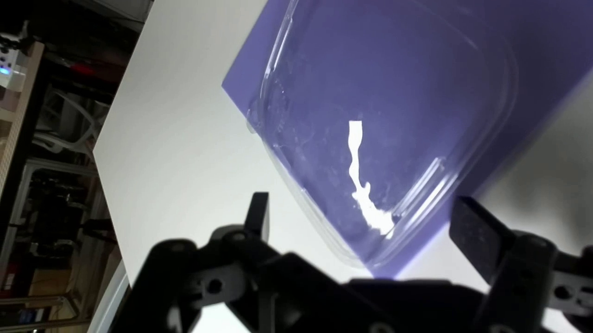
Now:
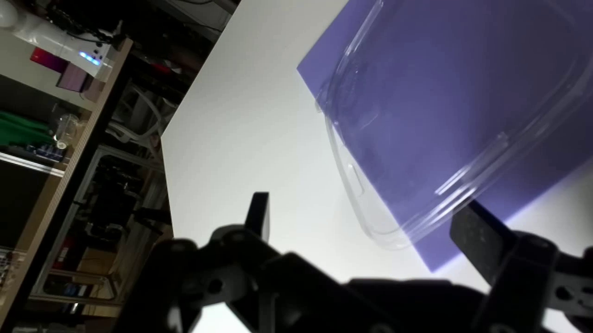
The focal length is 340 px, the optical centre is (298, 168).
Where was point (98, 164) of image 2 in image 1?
[32, 179]
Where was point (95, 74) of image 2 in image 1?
[7, 84]
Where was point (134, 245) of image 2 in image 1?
[89, 258]
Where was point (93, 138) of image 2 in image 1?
[19, 152]
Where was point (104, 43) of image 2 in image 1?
[10, 49]
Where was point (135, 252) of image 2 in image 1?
[91, 265]
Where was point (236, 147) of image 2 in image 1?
[173, 158]
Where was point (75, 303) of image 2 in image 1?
[33, 330]
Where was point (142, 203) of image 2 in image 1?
[90, 214]
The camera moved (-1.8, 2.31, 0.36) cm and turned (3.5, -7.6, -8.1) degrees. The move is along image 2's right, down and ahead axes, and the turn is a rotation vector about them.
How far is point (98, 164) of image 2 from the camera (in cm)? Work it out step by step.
Same point in image 1: (32, 179)
Lens distortion: small
Without the rotation = (32, 179) rotated by (-3.5, 7.6, 8.1) degrees = (98, 167)
Disparity in y = 167 - 164 = 3 px, too small to triangulate
Estimated depth ≈ 309.1 cm
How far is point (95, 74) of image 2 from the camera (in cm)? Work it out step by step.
Same point in image 1: (7, 84)
Lens distortion: small
Without the rotation = (7, 84) rotated by (-3.5, 7.6, 8.1) degrees = (92, 80)
Disparity in y = 80 - 74 = 6 px, too small to triangulate
Estimated depth ≈ 154.0 cm
